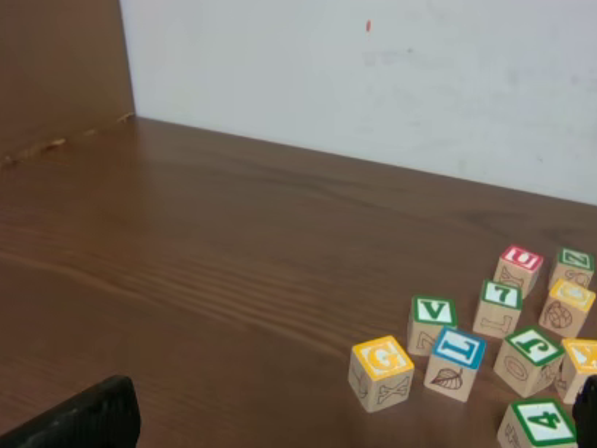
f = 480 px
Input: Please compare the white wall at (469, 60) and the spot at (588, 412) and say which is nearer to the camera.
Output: spot at (588, 412)
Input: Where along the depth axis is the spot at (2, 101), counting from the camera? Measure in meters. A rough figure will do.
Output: 0.58
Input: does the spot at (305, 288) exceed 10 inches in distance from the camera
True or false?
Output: True.
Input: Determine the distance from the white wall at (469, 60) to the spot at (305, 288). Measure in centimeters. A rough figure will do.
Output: 34
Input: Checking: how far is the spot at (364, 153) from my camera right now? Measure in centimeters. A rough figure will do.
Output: 64
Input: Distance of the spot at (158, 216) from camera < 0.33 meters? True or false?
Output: False.
